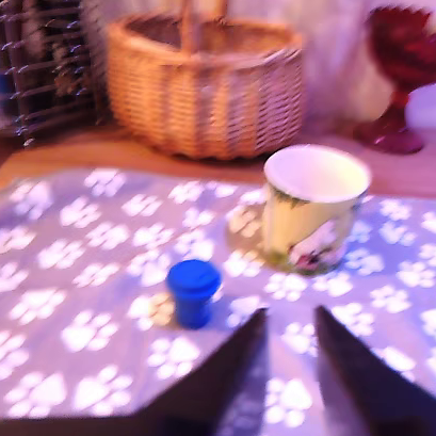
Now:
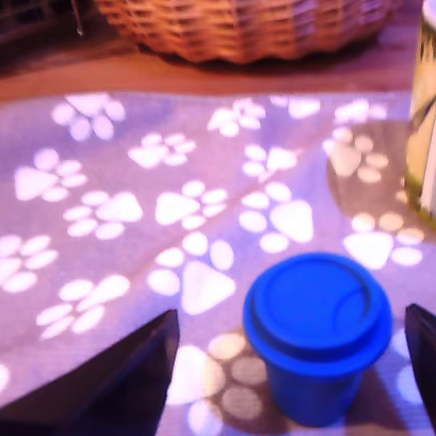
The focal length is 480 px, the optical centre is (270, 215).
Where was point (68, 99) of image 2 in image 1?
[94, 172]
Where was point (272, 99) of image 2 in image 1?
[207, 184]
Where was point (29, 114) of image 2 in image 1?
[72, 179]
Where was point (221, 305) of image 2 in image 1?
[158, 283]
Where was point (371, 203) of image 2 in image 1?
[244, 246]
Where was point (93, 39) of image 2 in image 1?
[106, 127]
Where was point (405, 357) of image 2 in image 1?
[233, 311]
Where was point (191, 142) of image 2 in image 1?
[158, 203]
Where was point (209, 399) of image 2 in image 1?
[147, 316]
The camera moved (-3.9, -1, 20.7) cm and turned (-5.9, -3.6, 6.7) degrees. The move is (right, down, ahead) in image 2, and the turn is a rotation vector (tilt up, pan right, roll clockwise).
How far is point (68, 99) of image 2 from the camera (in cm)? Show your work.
Match in image 1: (94, 172)
Lens distortion: small
With the camera's turn undone = (94, 172) rotated by (5.9, 3.6, -6.7) degrees = (119, 142)
Disparity in x = 119 − 68 = 51 px
Pixels from centre = 119 − 270 = -151 px
Depth = (focal length × move right − pixels from centre × move ahead) / disparity = (480 × (-3.9) − (-151) × 20.7) / 51 = (-1872 − (-3125.7)) / 51 = 1253.7 / 51 = 24.6 cm
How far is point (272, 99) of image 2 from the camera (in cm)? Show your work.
Match in image 1: (207, 184)
Lens distortion: small
With the camera's turn undone = (207, 184) rotated by (5.9, 3.6, -6.7) degrees = (231, 140)
Disparity in x = 231 − 272 = -41 px
Pixels from centre = 231 − 270 = -39 px
Depth = (focal length × move right − pixels from centre × move ahead) / disparity = (480 × (-3.9) − (-39) × 20.7) / (-41) = (-1872 − (-807.3)) / (-41) = -1064.7 / (-41) = 26.0 cm
